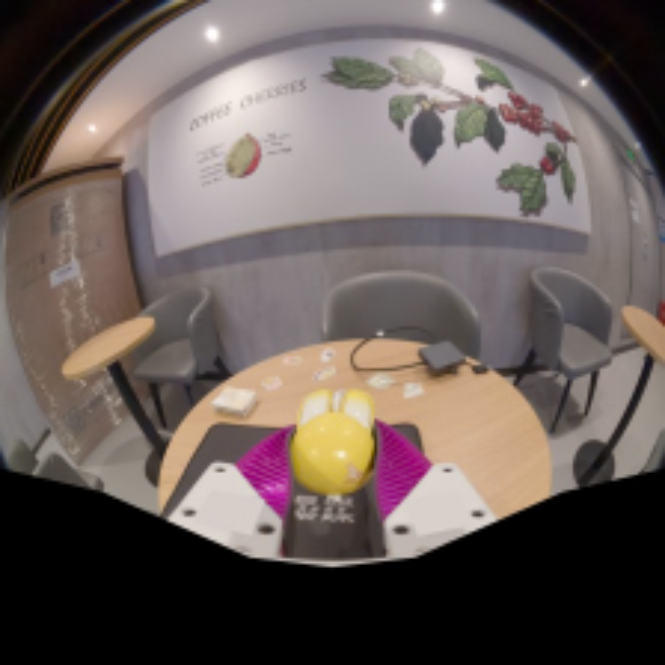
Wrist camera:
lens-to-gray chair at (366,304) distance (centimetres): 115.6
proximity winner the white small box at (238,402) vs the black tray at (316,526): black tray
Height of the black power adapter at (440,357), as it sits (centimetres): 3.3
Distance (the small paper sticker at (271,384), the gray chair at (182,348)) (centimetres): 134.4
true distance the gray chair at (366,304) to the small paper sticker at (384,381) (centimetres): 76.4
